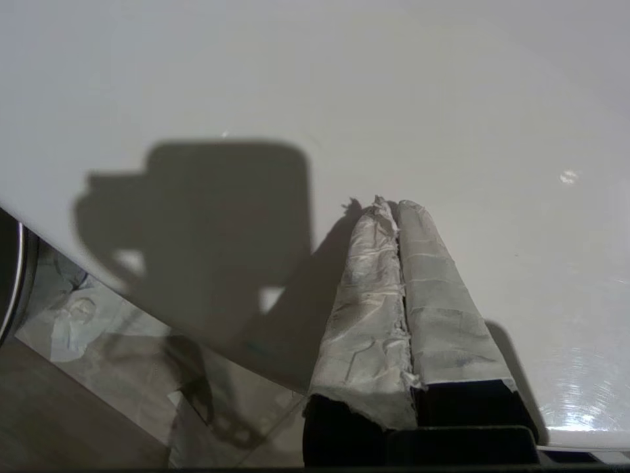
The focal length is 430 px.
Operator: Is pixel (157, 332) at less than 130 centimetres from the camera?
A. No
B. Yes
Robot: B
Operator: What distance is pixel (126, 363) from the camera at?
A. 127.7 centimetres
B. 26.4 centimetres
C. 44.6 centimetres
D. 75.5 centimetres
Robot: D
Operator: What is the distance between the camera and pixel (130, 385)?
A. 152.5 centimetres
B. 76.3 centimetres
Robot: B
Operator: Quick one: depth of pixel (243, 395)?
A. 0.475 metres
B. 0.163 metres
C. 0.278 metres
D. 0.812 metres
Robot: D
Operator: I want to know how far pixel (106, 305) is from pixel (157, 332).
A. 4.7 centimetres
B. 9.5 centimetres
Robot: B
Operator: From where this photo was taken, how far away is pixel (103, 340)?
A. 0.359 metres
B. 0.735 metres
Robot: B
